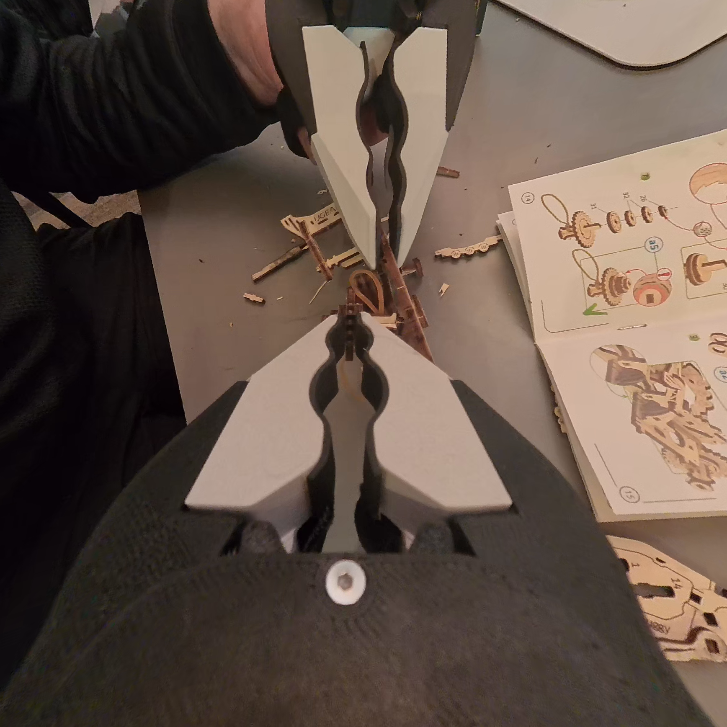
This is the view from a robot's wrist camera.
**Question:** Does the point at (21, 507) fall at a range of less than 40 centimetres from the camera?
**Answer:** Yes.

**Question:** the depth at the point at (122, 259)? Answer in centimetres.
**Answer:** 34

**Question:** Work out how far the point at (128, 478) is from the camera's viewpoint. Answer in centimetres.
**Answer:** 26

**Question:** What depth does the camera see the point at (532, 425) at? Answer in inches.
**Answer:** 7

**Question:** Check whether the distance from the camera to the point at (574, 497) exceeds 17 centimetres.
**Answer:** No.

